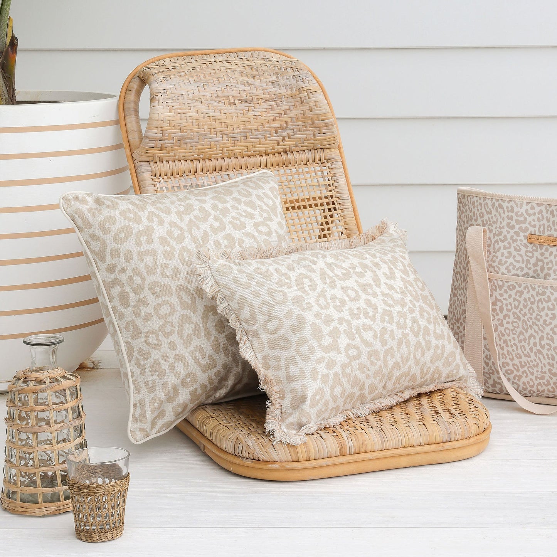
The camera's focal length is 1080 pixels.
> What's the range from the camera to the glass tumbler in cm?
153 centimeters
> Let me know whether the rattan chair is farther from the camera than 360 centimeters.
no
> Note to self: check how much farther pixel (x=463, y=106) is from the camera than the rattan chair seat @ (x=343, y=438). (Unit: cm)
81 centimeters
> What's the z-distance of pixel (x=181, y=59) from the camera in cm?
221 centimeters
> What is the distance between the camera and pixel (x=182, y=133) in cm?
214 centimeters
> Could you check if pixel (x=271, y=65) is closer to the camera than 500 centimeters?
yes
